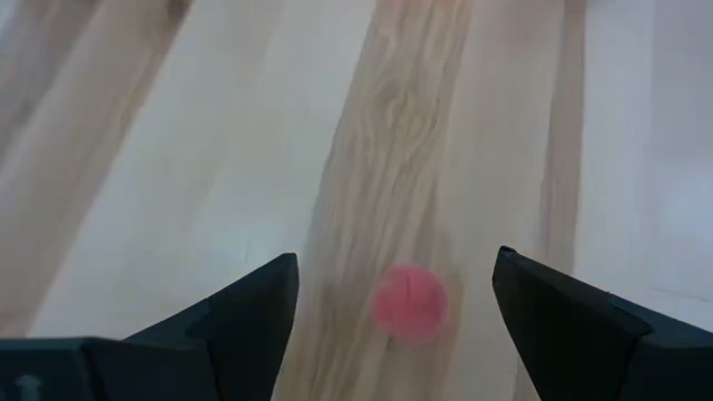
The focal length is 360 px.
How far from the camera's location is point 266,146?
155 millimetres

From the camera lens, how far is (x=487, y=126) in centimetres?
15.9

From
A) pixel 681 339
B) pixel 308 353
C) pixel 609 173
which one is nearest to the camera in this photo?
pixel 681 339

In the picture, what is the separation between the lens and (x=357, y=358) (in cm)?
13.3

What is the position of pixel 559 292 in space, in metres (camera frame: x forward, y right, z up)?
(0.075, 0.042, -0.018)

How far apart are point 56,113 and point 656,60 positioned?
27.8cm

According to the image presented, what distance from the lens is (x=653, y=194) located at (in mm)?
152

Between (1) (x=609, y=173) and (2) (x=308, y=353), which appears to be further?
(1) (x=609, y=173)

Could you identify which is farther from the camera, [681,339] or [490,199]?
[490,199]

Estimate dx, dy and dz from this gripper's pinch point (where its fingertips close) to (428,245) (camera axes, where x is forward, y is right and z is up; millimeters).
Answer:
(35, 17, 3)

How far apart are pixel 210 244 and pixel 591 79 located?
18.5 cm

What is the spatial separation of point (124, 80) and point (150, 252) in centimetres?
8.2

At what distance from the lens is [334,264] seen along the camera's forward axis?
14.2cm

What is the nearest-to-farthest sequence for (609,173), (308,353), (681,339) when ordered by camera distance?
(681,339) < (308,353) < (609,173)

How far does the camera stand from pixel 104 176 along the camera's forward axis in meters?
0.150

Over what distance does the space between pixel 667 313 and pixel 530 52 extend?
0.125 m

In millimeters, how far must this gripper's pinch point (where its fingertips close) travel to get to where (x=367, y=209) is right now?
43

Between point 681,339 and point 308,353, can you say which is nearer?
point 681,339

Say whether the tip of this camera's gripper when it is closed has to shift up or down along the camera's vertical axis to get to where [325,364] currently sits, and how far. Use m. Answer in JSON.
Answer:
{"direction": "down", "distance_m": 0.040}

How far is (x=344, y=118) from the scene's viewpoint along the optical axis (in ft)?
0.523

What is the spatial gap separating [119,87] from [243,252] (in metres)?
0.098

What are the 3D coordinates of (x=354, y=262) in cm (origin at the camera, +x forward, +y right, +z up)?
(14.2, -0.2, -2.3)

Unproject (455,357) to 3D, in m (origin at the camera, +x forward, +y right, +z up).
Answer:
(0.133, 0.035, -0.056)

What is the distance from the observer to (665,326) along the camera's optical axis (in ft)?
0.198

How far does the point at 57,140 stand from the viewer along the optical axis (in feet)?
0.508

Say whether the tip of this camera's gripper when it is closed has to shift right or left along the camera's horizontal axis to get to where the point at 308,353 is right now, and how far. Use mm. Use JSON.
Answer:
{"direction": "left", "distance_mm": 29}

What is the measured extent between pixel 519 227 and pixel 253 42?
0.479ft
